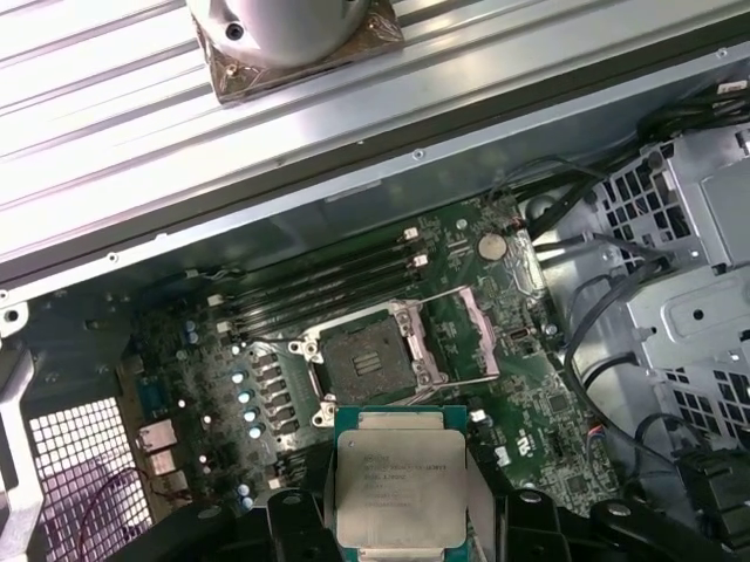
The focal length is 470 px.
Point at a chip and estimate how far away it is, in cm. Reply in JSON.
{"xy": [368, 363], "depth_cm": 33.7}
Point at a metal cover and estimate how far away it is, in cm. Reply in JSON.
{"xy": [400, 477], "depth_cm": 15.2}
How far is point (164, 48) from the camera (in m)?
0.387
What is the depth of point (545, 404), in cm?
33.5
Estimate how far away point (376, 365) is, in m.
0.337
